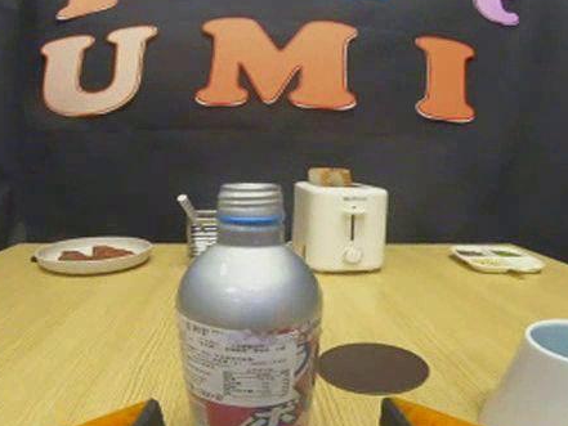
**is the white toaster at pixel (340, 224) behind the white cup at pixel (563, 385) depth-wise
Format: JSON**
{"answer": true}

